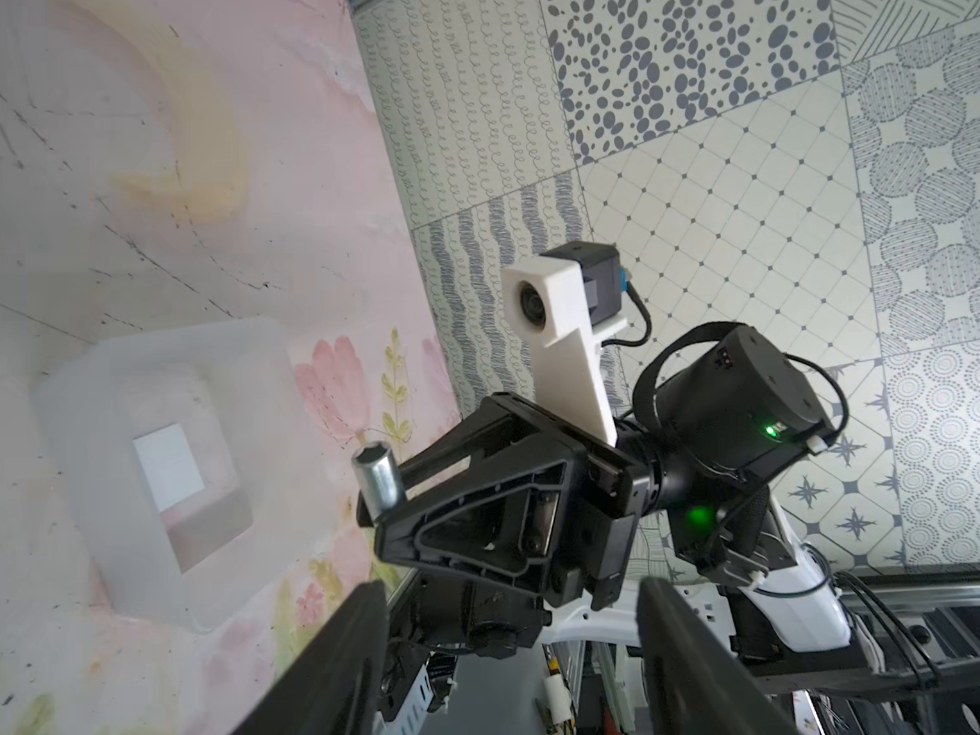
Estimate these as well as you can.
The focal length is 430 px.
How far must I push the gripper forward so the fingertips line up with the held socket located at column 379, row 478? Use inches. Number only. 2.3
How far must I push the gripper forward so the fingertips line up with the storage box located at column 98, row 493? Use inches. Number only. 4.1
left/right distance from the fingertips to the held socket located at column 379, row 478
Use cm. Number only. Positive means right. -4.7
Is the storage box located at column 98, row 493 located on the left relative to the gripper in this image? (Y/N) Y
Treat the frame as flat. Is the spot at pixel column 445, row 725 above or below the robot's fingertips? below
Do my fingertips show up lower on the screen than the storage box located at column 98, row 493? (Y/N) Y
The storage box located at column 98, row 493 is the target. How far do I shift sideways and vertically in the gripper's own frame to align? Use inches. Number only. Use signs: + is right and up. [-8.3, -2.7]
